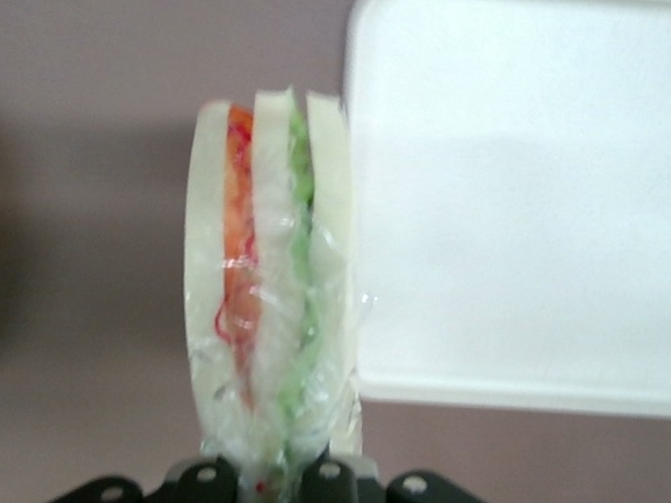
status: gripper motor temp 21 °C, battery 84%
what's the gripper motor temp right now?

21 °C

Depth of the tray at (x=563, y=197) from the viewer?

The photo places the tray at (x=563, y=197) at a depth of 32.6 cm.

Measure how far the surface at (x=377, y=72) and the surface at (x=485, y=88) are from each other.

The vector from the surface at (x=377, y=72) to the surface at (x=485, y=88) has a length of 6.5 cm.

In this image, is the sandwich at (x=271, y=293) over 20 cm away from the camera?

No.

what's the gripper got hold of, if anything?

looks like the wrapped sandwich

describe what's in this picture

A plastic-wrapped sandwich with orange and green fillings stands upright at the gripper, next to a plain white tray on a brownish-grey surface.

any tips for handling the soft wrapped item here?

Grip it lightly so the soft bread and filling don't get squashed.

how far away is the tray at (x=563, y=197) from the sandwich at (x=271, y=293)

The vector from the sandwich at (x=271, y=293) to the tray at (x=563, y=197) has a length of 25.0 cm.

